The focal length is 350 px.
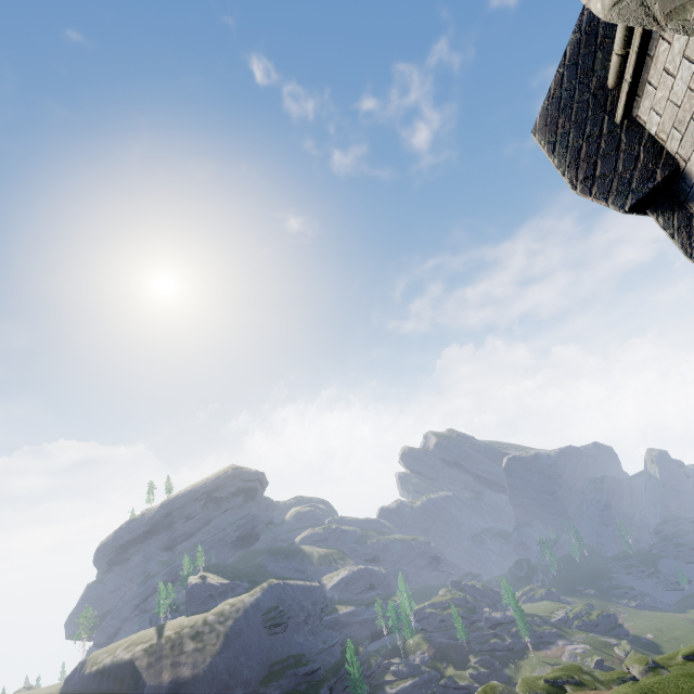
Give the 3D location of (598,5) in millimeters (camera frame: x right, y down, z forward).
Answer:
(1817, -2469, 2512)

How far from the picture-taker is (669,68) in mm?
2848

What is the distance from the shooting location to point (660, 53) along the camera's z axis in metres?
2.86

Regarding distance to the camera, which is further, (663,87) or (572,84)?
(572,84)

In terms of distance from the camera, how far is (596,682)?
4378 cm

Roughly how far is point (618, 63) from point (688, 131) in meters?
1.09

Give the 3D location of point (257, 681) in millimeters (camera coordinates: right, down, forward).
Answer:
(-20561, 76884, 79750)

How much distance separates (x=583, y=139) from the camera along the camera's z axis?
3.95 meters

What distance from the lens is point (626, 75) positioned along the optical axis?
321 cm

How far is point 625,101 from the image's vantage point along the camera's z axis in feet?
11.1

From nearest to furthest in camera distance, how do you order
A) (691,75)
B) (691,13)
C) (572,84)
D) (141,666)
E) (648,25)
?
(691,13)
(648,25)
(691,75)
(572,84)
(141,666)

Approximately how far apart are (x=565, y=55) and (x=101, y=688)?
4822 inches

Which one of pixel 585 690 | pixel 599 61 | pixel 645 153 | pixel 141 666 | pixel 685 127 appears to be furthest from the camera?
pixel 141 666

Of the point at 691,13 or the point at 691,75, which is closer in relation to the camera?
the point at 691,13

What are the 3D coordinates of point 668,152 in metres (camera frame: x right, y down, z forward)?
(3.01, -1.82, 3.25)

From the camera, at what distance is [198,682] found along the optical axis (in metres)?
74.4

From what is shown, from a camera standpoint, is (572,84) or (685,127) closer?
(685,127)

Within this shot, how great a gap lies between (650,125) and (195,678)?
109m

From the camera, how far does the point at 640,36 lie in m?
2.88

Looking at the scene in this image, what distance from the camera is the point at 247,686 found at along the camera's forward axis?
77875mm

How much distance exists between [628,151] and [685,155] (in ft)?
1.89

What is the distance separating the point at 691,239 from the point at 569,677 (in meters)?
64.4

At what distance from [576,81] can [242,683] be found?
4374 inches
